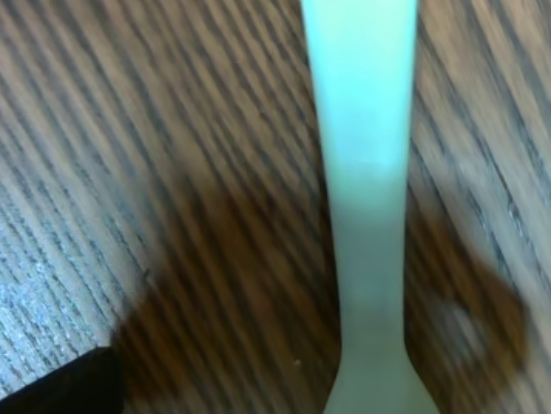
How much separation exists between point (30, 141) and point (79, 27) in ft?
0.072

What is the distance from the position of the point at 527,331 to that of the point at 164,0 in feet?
0.318

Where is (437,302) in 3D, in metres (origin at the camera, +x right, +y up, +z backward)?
(0.033, -0.020, -0.100)

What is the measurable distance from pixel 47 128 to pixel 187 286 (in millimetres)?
38

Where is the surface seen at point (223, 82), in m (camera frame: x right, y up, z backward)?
(-0.009, 0.023, -0.093)

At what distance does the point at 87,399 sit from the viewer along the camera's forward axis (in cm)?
8.9

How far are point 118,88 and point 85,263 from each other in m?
0.033

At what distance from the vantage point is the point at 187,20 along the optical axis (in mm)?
91

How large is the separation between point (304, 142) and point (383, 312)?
0.037 meters

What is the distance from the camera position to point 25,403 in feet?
0.249

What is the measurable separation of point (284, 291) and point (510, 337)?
4.9 centimetres

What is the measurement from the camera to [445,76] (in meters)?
0.092

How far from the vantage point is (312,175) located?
0.314 feet

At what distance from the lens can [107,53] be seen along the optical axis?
92mm

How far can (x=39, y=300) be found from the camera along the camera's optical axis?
0.101 meters

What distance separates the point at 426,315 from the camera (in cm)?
10.1

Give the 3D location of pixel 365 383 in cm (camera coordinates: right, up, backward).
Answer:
(1.8, -3.6, -10.0)

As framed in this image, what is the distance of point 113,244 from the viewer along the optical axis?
99 millimetres
